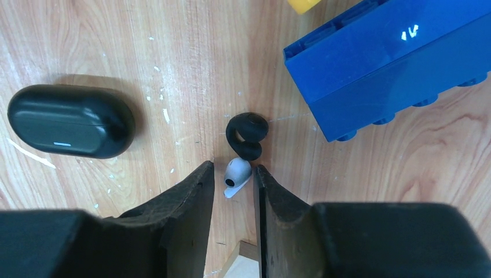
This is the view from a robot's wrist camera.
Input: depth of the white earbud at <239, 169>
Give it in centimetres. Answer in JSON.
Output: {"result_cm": 14.0}
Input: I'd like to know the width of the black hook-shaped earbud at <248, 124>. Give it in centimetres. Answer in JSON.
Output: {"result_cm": 2.0}
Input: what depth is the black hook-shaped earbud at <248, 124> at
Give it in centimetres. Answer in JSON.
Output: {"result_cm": 12.8}
